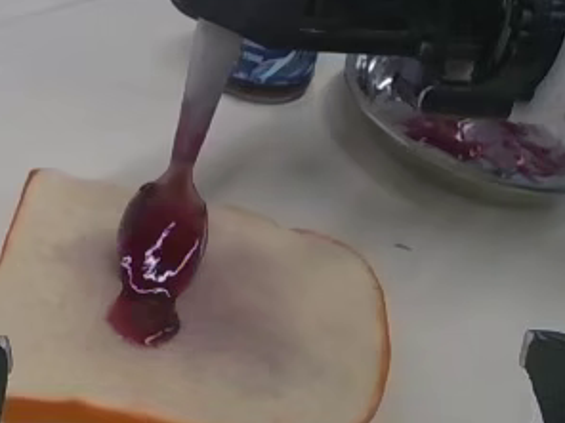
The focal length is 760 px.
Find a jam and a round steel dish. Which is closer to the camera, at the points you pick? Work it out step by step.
Jam: at (163, 227), depth ≈ 23.8 cm
Round steel dish: at (384, 88), depth ≈ 37.5 cm
Depths: 23.8 < 37.5
Answer: jam
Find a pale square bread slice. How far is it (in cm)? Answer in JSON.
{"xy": [273, 366], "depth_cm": 23.9}
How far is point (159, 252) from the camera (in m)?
0.24
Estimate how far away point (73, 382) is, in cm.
22.1
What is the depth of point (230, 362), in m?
0.24
